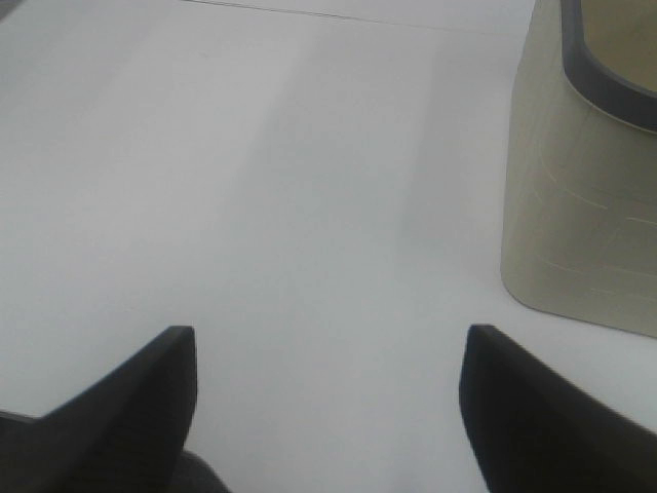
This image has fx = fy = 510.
Operator: What depth does the camera see the beige bin at (581, 205) at, in centimetres? Round it. Answer in JSON.
Robot: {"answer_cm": 31}
Operator: lateral delta fingertips to the beige bin at (581, 205)
[centimetres] Round it. Answer in JSON. Count left as positive.
Robot: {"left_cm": -16}
